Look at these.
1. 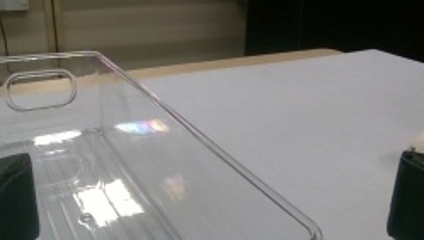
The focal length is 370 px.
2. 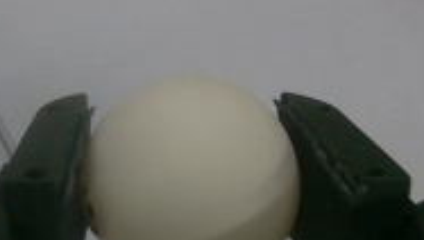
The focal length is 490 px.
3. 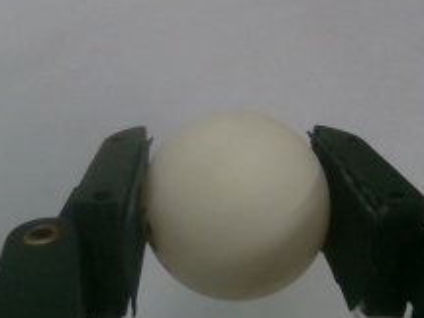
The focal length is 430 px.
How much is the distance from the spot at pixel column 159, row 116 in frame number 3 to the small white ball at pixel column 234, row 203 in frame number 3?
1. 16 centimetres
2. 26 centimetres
1
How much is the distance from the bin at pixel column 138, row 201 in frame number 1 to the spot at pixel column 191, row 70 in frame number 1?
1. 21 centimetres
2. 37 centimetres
2
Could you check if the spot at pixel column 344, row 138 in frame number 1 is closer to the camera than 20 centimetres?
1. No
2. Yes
1
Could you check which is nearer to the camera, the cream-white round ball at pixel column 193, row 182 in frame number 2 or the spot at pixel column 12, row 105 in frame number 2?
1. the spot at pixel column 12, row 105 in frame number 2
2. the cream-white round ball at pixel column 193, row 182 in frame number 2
2
